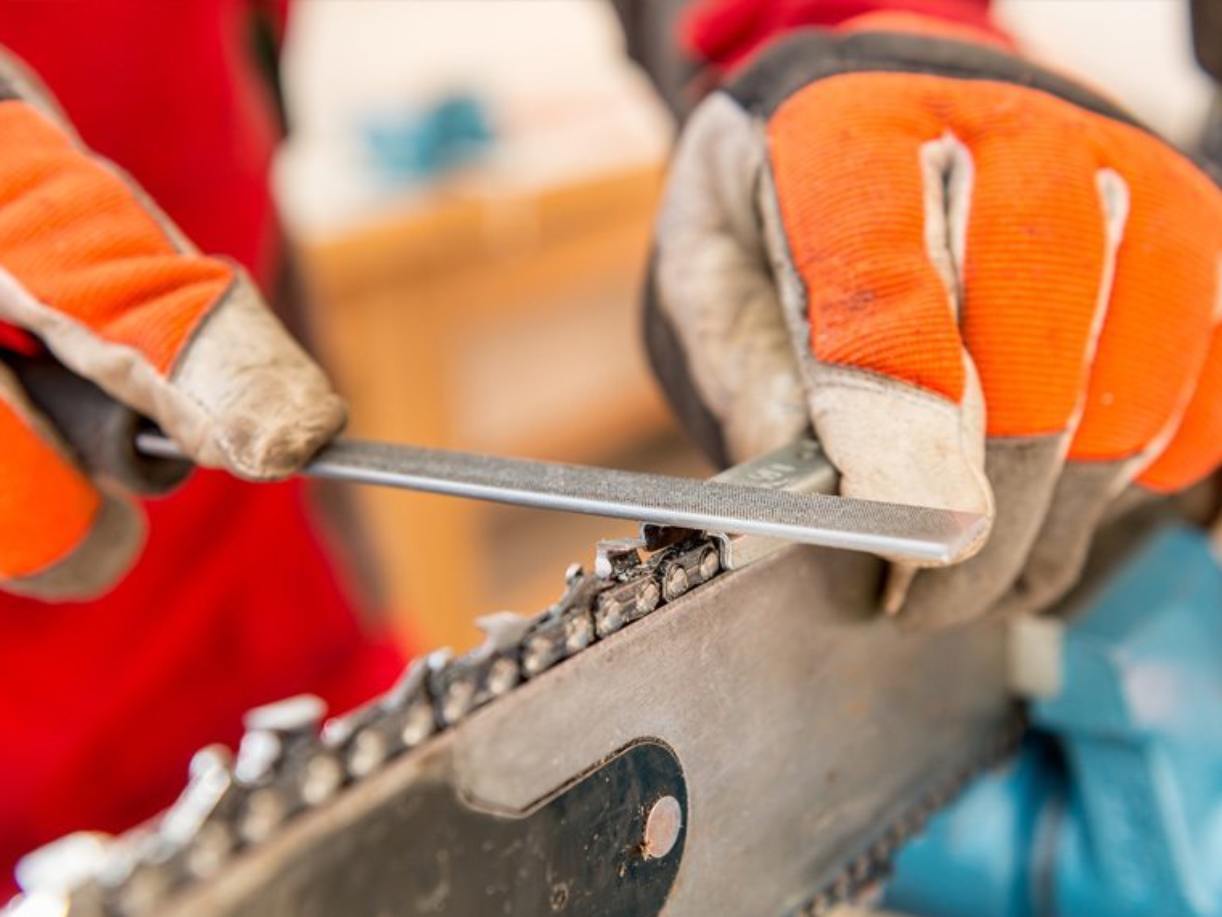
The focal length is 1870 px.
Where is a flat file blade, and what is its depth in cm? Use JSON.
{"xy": [652, 497], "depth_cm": 31.2}
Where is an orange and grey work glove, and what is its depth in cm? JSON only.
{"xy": [967, 295], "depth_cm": 34.7}
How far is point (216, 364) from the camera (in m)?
0.349
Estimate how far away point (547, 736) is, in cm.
28.4
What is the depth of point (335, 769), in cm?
26.2
